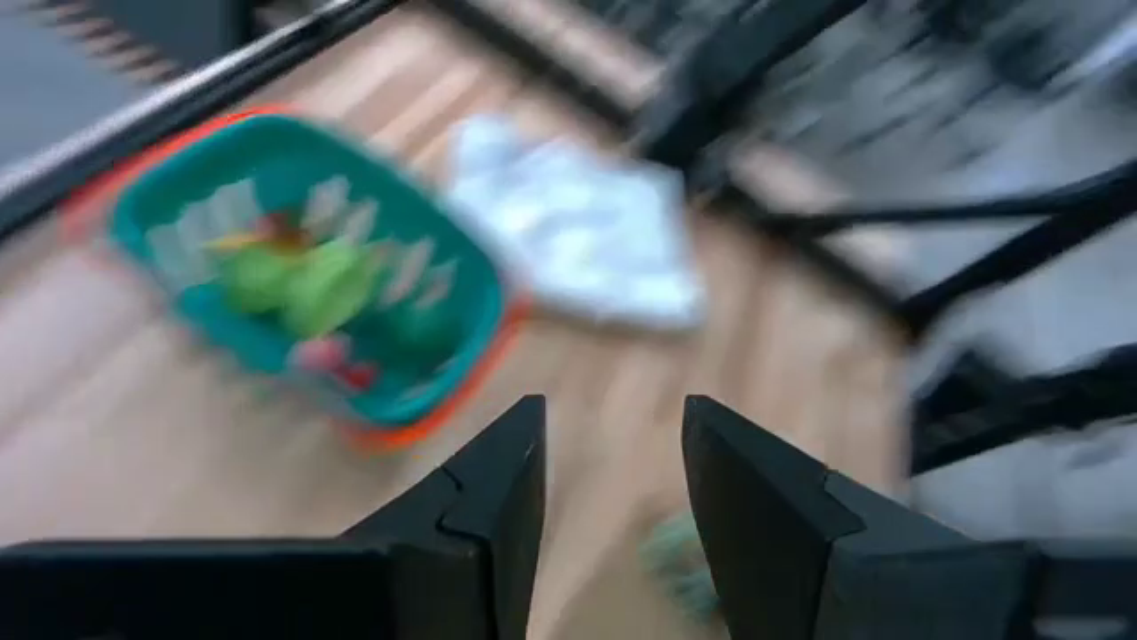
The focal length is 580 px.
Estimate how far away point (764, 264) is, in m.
0.680
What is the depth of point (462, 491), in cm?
6.8
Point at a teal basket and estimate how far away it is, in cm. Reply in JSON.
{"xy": [274, 157], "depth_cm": 40.3}
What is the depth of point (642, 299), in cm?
53.6
